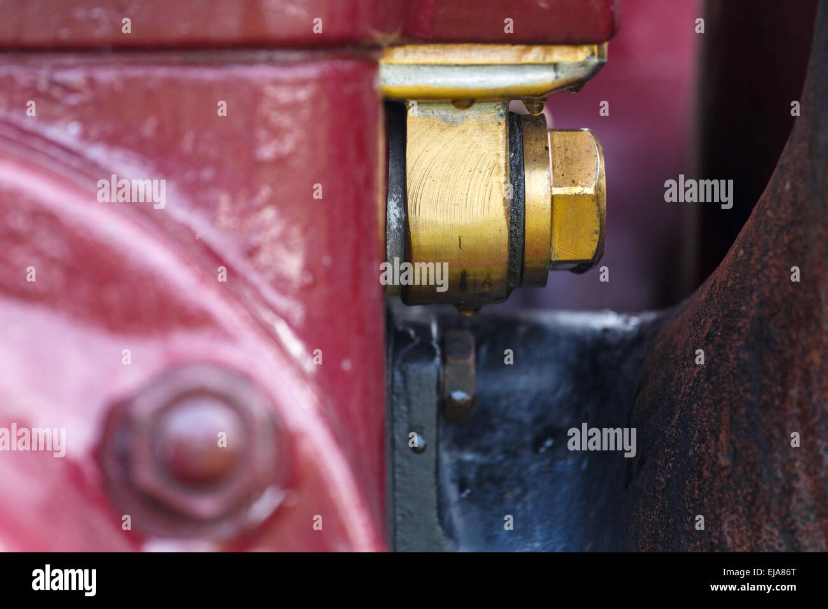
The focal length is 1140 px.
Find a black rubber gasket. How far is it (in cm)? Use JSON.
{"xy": [516, 203], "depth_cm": 20.1}
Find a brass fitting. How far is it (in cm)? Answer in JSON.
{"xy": [486, 172], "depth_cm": 19.5}
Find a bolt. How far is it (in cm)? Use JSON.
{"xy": [191, 451], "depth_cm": 15.1}
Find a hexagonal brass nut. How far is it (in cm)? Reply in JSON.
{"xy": [577, 199], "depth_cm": 20.5}
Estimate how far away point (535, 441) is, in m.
0.25
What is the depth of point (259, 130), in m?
0.16
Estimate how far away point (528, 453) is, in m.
0.25
